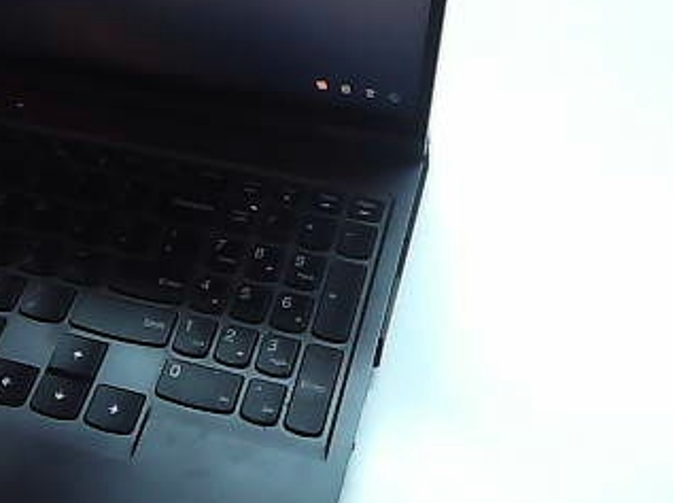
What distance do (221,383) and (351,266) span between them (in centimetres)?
6.8

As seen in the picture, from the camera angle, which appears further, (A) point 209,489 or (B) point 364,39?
(B) point 364,39

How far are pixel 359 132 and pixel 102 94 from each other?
0.116 m

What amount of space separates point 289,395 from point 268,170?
0.101 m

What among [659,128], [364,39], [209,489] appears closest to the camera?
[209,489]

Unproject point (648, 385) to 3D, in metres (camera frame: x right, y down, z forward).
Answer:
(0.110, 0.047, 0.360)

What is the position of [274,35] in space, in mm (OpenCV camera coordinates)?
(-24, -84, 370)

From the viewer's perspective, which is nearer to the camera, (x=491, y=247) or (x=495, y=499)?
(x=495, y=499)

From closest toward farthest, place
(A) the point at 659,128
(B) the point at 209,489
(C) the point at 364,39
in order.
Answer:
(B) the point at 209,489 < (C) the point at 364,39 < (A) the point at 659,128

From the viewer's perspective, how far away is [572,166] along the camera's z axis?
1.380 ft

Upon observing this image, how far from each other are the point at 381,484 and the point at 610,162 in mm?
177

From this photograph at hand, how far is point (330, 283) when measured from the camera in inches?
14.27

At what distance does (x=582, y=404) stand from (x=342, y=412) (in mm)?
87

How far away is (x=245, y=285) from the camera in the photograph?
361mm

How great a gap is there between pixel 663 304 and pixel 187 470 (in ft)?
0.622

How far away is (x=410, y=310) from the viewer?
377 mm

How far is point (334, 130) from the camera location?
15.67 inches

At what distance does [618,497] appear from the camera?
0.336 metres

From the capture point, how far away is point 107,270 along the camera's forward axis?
0.366m

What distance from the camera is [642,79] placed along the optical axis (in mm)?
451

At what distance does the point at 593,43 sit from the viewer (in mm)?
465

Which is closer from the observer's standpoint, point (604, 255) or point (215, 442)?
point (215, 442)

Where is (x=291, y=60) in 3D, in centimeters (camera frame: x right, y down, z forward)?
(-1.7, -7.5, 37.8)
